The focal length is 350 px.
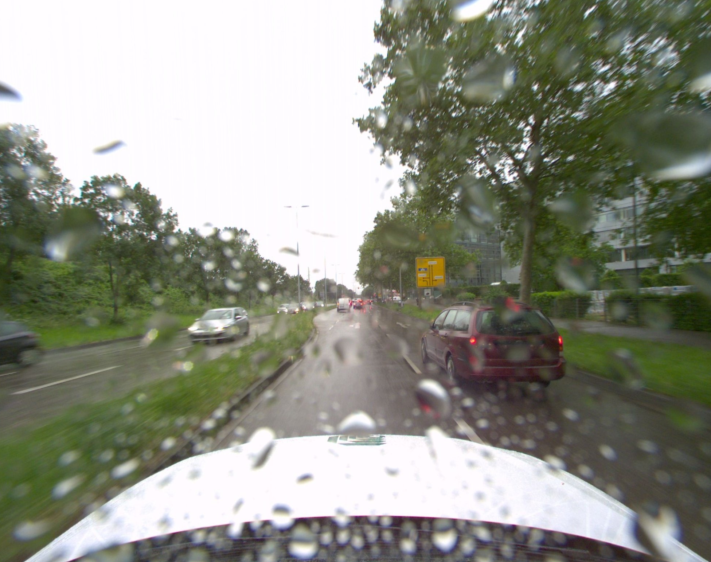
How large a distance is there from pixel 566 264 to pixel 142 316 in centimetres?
4024

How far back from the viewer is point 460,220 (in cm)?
1865

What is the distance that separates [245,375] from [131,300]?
2488 centimetres

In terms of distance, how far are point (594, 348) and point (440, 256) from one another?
25875mm

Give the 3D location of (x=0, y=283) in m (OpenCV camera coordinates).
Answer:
(-24.92, 0.16, 24.61)

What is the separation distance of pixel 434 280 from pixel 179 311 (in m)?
27.3

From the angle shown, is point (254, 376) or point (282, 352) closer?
point (254, 376)

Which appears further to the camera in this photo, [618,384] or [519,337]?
[618,384]

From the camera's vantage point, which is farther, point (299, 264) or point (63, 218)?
point (299, 264)

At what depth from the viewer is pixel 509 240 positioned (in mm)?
16809

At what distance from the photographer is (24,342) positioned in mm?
10539

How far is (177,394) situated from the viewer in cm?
429

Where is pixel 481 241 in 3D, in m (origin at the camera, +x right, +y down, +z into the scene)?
(10.93, -3.32, 30.95)

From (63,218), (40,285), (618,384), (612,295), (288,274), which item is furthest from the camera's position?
(288,274)

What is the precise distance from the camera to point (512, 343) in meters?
4.98

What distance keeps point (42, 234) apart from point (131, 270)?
9883 millimetres

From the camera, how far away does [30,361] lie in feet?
35.2

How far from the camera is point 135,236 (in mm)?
24282

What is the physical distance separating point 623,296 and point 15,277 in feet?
133

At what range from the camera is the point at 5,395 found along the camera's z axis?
6.55 meters

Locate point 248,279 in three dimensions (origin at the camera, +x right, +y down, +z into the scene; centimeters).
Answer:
(-1596, -11, 5254)

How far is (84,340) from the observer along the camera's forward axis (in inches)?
650

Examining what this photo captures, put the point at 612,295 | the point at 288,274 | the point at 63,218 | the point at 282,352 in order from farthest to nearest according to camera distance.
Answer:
the point at 288,274 > the point at 63,218 > the point at 612,295 > the point at 282,352
